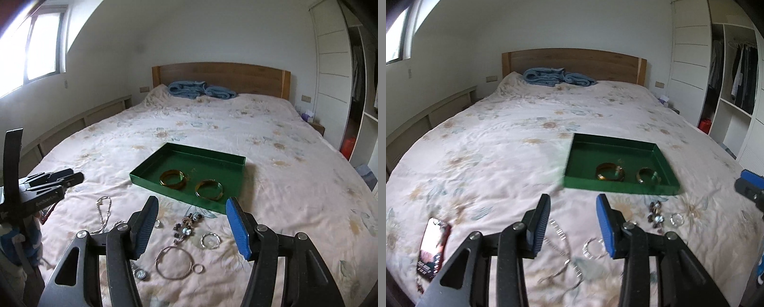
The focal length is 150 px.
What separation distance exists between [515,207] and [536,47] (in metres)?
1.881

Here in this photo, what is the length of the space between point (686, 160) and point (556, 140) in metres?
0.497

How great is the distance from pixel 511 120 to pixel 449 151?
34.2 centimetres

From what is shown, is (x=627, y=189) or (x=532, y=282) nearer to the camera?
(x=532, y=282)

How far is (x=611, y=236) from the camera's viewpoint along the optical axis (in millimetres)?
71

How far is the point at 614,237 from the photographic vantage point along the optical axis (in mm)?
70

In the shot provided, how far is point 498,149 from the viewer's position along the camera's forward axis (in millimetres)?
453

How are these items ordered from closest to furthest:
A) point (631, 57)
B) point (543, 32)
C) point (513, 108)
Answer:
point (513, 108), point (543, 32), point (631, 57)

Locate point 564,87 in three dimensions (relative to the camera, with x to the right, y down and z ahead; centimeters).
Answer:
(-10.0, -65.1, 138.9)

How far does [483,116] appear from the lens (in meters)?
0.734

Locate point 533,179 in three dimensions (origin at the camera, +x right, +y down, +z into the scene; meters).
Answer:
(-0.102, 0.063, 0.352)

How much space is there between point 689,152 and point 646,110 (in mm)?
579

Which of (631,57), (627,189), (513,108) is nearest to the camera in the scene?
(627,189)

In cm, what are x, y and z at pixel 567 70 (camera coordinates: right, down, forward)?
(-9.2, -100.2, 161.5)

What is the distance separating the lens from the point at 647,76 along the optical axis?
5.729ft

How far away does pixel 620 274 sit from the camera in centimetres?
17.8

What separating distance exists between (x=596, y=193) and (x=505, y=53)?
194.0 cm

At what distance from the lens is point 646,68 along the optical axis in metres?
1.686

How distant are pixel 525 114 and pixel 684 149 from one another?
79.1 centimetres

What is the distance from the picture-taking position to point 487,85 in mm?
1648

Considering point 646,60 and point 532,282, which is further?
point 646,60

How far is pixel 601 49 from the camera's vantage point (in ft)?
5.033
